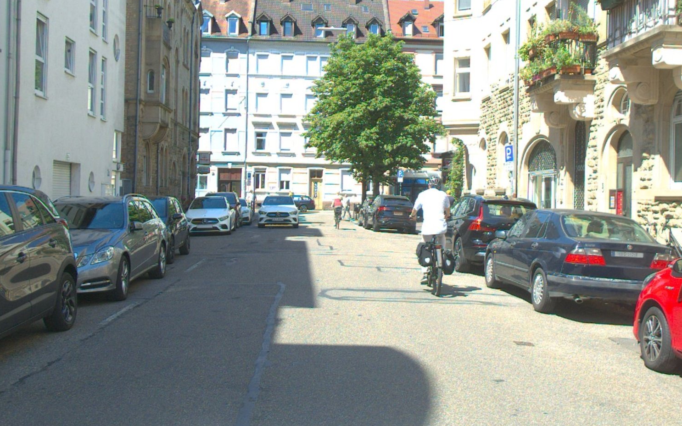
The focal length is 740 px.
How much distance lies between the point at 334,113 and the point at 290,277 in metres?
33.2

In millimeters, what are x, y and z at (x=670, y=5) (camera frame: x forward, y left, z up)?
(13674, -6133, 3678)

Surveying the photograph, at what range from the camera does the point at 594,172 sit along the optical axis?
19.4 meters

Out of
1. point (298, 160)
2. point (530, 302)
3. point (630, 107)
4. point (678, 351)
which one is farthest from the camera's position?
point (298, 160)

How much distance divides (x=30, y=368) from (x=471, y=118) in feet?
89.7

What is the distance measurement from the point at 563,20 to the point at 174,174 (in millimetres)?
27989

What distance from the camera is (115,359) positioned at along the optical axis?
685 cm

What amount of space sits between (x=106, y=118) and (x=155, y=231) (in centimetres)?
1616

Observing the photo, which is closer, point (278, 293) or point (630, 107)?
point (278, 293)

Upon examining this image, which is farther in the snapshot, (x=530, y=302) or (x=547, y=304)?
(x=530, y=302)

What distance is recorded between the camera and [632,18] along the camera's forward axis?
15014mm

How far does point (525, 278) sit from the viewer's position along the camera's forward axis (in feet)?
37.5

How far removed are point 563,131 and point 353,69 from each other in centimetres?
2228

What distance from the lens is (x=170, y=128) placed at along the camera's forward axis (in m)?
36.9

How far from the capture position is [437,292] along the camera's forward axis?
1192 centimetres

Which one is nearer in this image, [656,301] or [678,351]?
[678,351]

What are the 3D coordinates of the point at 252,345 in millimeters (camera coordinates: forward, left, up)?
(7447, 889, -1261)

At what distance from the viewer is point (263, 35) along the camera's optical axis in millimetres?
77203

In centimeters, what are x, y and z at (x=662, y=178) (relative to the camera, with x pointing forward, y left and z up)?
(1573, -685, 71)

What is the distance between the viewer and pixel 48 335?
26.9 ft

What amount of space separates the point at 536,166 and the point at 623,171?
22.3 feet

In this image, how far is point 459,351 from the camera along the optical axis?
746 cm

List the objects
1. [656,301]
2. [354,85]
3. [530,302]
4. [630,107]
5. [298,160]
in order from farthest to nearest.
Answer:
[298,160], [354,85], [630,107], [530,302], [656,301]
